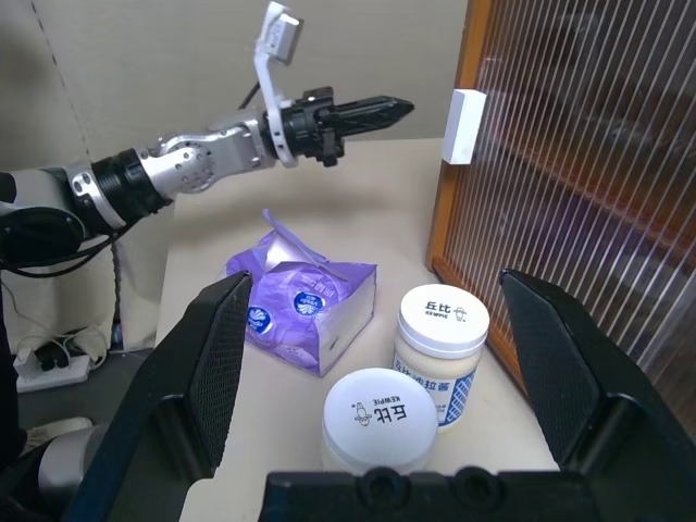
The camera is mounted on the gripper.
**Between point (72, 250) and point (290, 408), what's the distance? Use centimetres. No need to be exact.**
22

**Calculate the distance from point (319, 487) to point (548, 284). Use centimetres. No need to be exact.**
7

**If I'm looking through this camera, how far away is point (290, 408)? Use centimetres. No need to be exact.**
30

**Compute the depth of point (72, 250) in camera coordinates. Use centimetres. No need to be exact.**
35

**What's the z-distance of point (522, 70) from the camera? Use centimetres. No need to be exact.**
27

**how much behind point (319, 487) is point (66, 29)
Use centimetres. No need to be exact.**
72

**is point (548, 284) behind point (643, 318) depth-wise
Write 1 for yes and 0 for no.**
0

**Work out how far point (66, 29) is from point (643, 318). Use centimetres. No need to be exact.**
98

